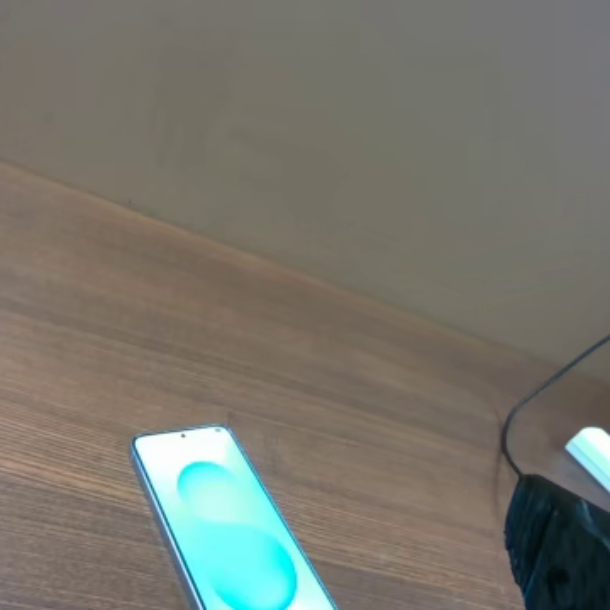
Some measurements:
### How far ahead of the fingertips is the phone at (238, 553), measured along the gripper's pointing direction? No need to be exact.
13 cm.

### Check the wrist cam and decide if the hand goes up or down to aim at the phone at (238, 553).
Down.

